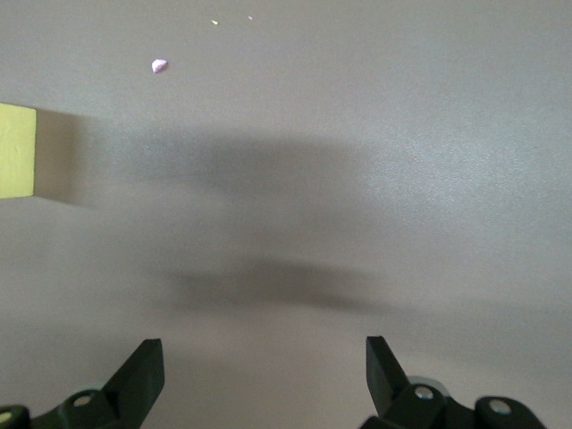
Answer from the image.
Question: what correction lines the end effector up with the yellow block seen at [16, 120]? horizontal and vertical
[a] 173 mm to the left / 116 mm up
[b] 173 mm to the right / 116 mm up
[c] 173 mm to the left / 116 mm down
[d] 173 mm to the right / 116 mm down
Answer: a

Question: The yellow block — depth?
[a] 233 mm
[b] 491 mm
Answer: a

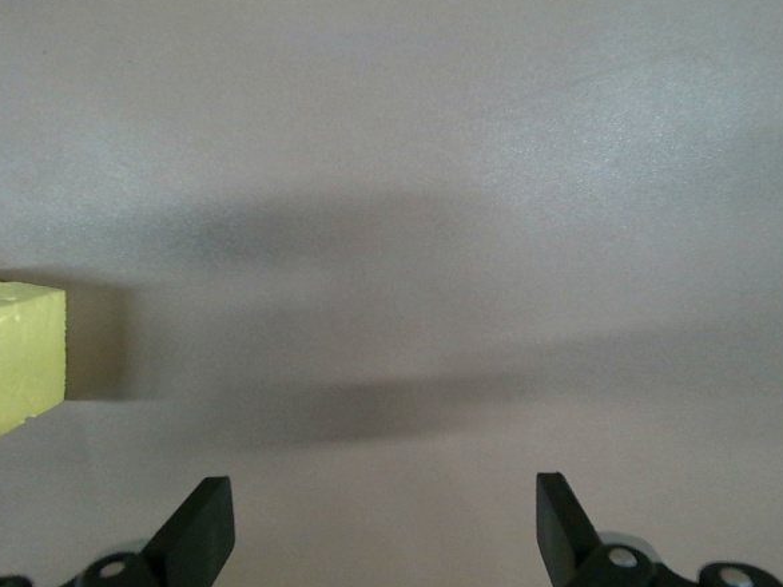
Question: what correction lines the end effector up with the yellow block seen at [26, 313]? horizontal and vertical
[a] 164 mm to the left / 43 mm down
[b] 164 mm to the right / 43 mm down
[c] 164 mm to the right / 43 mm up
[d] 164 mm to the left / 43 mm up
Answer: d

Question: The yellow block — depth?
[a] 108 mm
[b] 477 mm
[c] 227 mm
[d] 1002 mm
Answer: c

